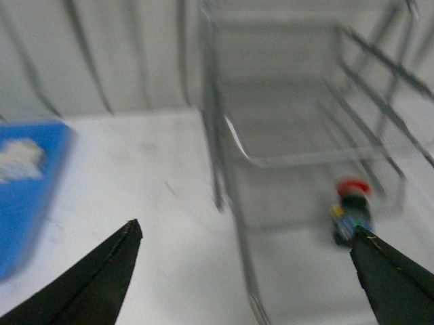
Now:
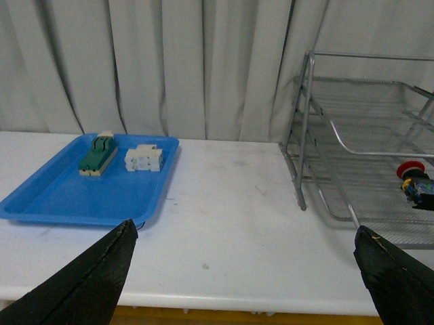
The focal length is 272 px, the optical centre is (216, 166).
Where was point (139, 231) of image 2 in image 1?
[6, 283]
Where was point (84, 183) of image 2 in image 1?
out of view
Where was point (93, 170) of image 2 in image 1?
out of view
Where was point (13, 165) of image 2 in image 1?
out of view
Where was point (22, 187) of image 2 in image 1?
out of view
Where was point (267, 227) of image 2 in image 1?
[175, 244]
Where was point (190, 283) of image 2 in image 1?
out of view
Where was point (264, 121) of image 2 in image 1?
[176, 87]
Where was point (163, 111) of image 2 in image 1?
[38, 87]
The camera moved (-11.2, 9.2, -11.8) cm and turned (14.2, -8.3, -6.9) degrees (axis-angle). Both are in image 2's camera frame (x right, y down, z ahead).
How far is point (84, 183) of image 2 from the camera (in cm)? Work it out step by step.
Match in image 1: out of view, so can't triangulate
Depth by eye ≈ 56.2 cm
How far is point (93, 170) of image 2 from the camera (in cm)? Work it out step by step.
Match in image 1: out of view, so can't triangulate
Depth by eye ≈ 57.6 cm
